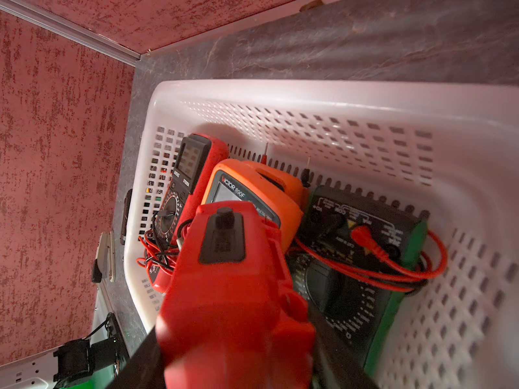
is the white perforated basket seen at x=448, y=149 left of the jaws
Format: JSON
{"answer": false}

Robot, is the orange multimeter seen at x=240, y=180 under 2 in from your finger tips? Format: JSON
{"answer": false}

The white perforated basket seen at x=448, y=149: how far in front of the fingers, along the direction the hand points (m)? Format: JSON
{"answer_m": 0.035}

